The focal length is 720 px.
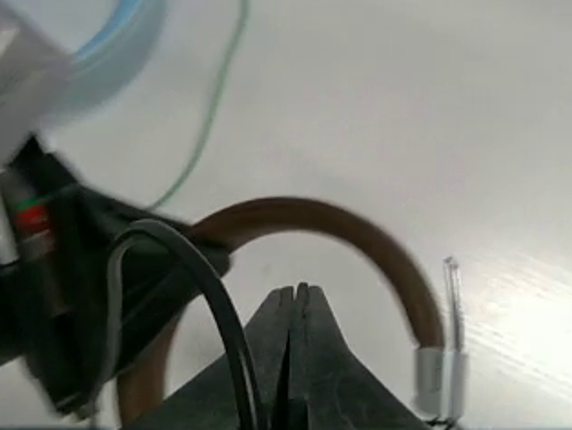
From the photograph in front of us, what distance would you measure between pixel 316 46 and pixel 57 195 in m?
0.34

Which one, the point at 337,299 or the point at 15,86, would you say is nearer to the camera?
the point at 15,86

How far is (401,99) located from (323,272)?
14.0 centimetres

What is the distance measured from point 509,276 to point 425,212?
2.73 inches

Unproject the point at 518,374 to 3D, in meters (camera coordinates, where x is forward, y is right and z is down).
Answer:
(0.442, 0.145, 0.099)

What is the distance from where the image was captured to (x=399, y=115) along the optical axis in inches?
20.17

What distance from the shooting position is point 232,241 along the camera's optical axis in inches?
12.84

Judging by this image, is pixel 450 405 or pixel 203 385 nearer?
pixel 203 385

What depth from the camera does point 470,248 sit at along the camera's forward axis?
474mm

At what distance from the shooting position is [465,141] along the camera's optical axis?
0.50 metres

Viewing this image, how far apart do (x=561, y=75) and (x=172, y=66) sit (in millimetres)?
287

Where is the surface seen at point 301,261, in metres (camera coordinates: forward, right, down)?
(0.481, 0.011, 0.031)

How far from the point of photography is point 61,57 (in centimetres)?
20.2

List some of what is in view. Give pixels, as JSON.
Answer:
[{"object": "thin dark cable", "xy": [228, 316]}]

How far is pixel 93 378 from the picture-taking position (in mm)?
273

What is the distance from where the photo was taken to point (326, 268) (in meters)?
0.48

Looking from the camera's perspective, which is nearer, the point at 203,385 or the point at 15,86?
the point at 203,385

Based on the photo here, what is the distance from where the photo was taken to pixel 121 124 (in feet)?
1.73
